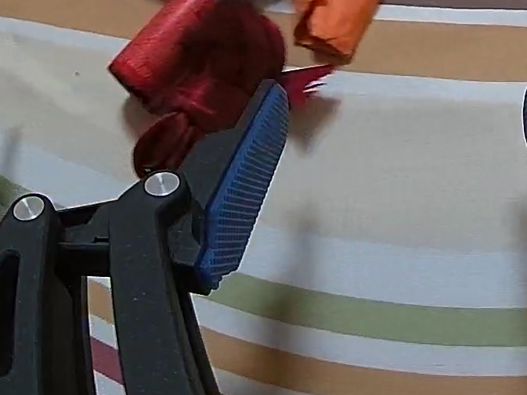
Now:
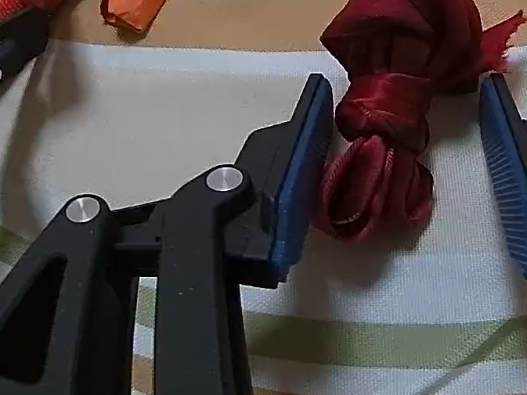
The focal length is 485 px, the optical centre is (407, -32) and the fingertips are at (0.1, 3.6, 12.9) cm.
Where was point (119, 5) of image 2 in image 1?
[325, 29]
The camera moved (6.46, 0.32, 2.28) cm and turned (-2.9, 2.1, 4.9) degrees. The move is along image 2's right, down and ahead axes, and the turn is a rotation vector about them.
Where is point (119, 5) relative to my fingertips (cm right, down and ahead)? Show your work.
Same point in image 1: (325, 29)
Lens distortion: too large to triangulate
Estimated depth ~ 14.3 cm
Right of the camera ~ -9.8 cm
Down from the camera ~ 1.2 cm
Offset = (right, down, depth) - fingertips = (-9.8, 1.2, 14.3) - (0.1, 3.6, 12.9) = (-9.9, -2.4, 1.4) cm
Would closing now pinch that exact spot? no
